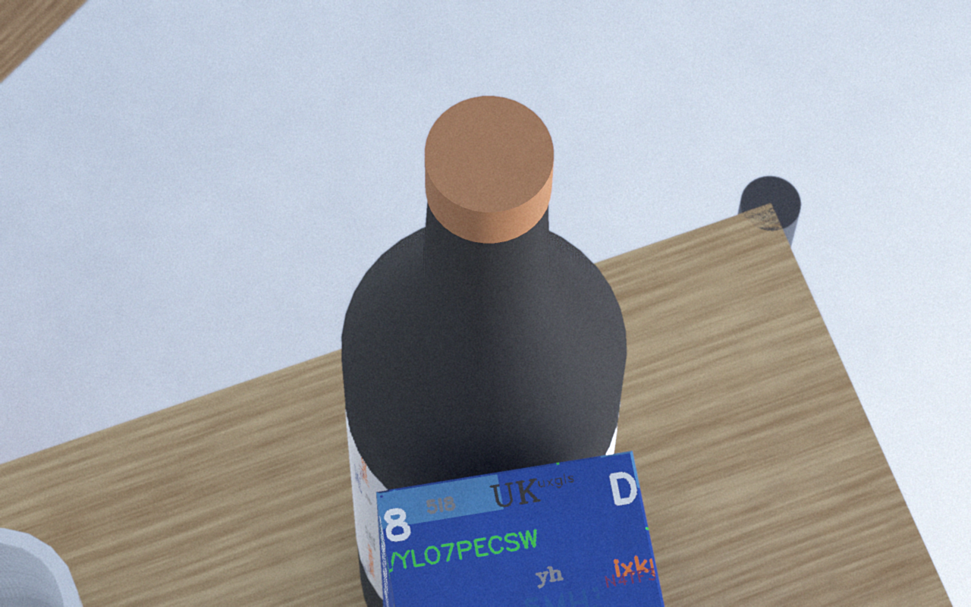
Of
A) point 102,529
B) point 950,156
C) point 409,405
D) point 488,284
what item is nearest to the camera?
point 488,284

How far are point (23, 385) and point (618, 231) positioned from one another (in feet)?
0.994

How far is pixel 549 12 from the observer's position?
1.559m

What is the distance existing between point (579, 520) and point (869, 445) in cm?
25.2

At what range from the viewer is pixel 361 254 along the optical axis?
4.935 feet

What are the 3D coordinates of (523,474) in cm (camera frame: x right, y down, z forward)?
(0.9, 4.3, 76.7)

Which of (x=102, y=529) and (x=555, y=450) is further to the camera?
(x=102, y=529)

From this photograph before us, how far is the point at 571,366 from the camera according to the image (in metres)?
0.776

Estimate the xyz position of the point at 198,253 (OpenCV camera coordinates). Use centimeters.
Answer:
(-14.2, -2.5, 150.4)

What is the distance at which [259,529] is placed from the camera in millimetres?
979

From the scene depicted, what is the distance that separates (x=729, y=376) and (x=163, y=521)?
192mm

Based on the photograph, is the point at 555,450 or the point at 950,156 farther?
the point at 950,156

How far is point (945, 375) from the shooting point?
1482 millimetres

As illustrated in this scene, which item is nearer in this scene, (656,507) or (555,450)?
(555,450)

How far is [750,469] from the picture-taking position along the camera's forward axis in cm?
98.9

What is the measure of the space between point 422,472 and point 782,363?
0.240 metres

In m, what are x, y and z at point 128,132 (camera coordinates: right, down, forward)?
(-0.180, -0.086, 1.530)

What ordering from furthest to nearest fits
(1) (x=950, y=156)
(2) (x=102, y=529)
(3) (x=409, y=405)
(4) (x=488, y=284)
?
(1) (x=950, y=156)
(2) (x=102, y=529)
(3) (x=409, y=405)
(4) (x=488, y=284)

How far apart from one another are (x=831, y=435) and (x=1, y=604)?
0.274m

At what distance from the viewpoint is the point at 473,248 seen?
714mm

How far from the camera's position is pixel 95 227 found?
1.509 m

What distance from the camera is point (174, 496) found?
0.983 m

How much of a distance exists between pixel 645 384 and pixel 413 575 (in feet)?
0.846
